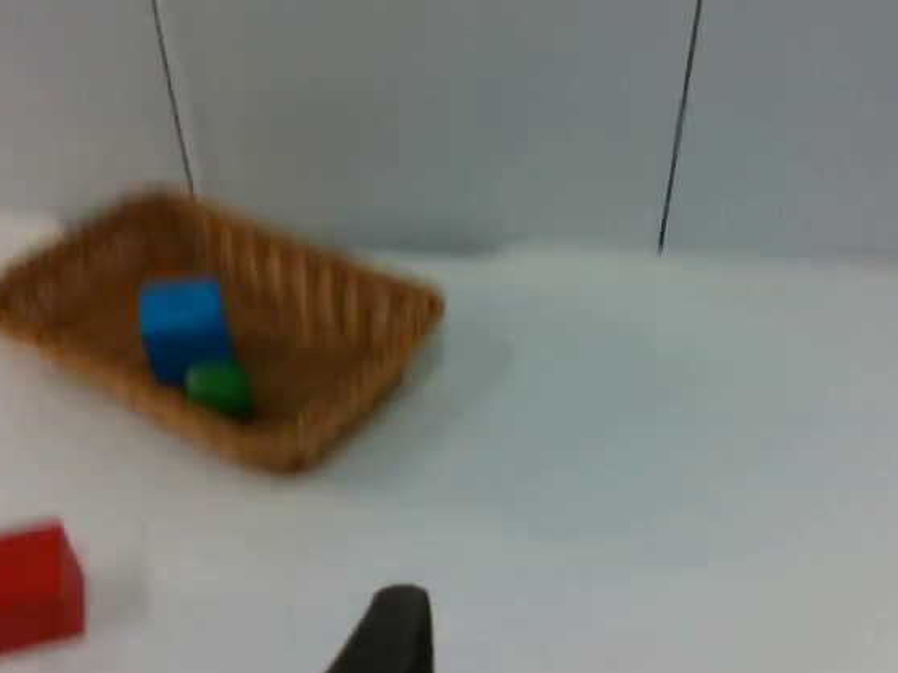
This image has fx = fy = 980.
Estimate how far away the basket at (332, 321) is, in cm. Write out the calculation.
Physical size ≈ 28.5 cm
Edge pixels: (20, 257), (388, 394)
Size in pixels = √((388 - 20)² + (394 - 257)²) = 393 px
Depth = focal length × physical size / size in pixels = 980 × 28.5 / 393 = 71.1 cm
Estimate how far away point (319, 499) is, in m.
0.60
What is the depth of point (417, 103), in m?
0.77
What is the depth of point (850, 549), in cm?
57.2
